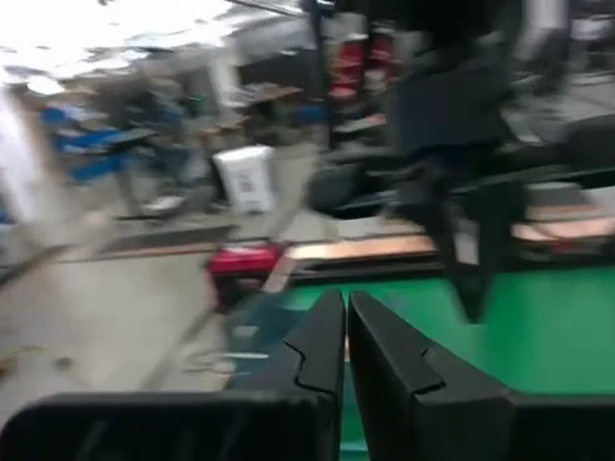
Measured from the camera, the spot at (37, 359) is 236 centimeters away.
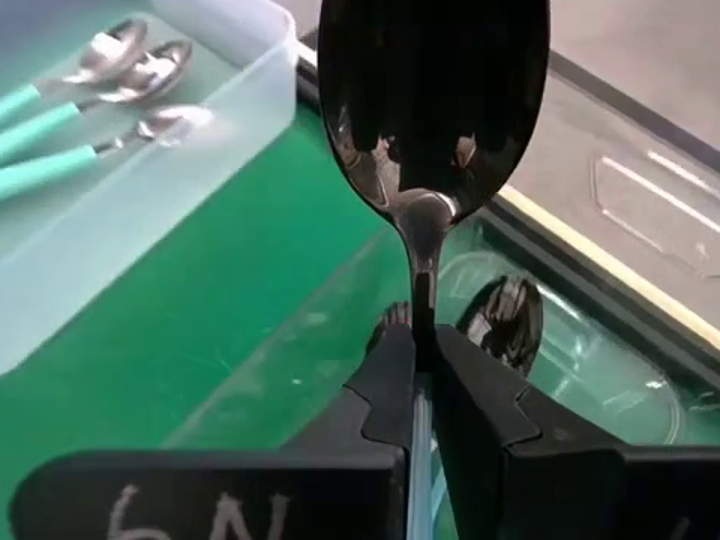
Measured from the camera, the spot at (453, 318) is 26 centimeters away.
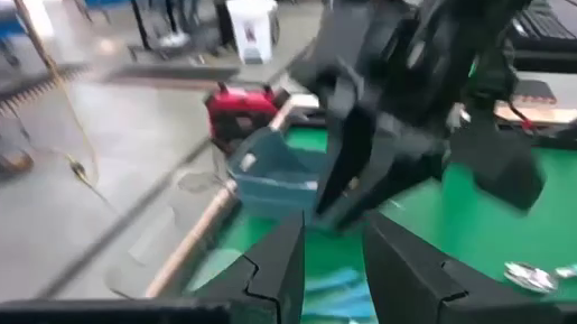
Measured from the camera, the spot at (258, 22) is 379 centimeters away.
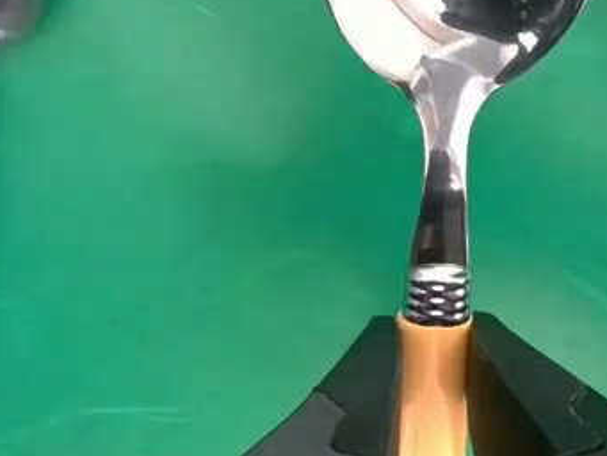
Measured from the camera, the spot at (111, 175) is 16 centimeters away.
